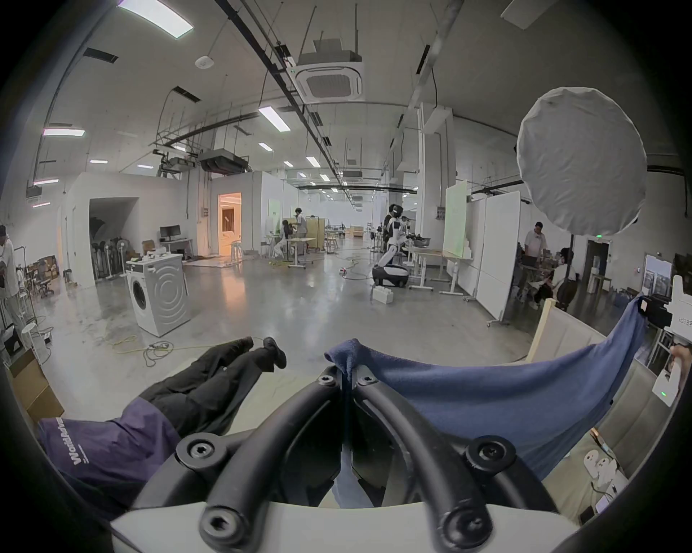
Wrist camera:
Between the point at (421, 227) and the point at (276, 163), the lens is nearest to the point at (421, 227).
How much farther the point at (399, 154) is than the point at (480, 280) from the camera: 3.24 m.
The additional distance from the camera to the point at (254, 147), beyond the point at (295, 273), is 1.17 m.
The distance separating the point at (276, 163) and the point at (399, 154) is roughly 4.60 m.
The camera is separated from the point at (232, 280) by 4.03 m.
